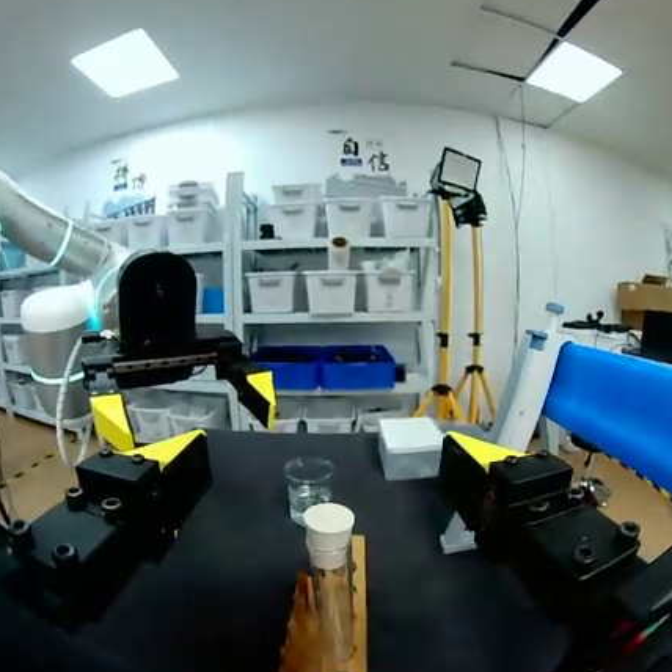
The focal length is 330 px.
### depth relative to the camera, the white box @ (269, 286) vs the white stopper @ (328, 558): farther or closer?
Farther

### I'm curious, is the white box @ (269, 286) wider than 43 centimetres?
No

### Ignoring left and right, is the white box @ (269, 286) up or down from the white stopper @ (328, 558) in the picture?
Up

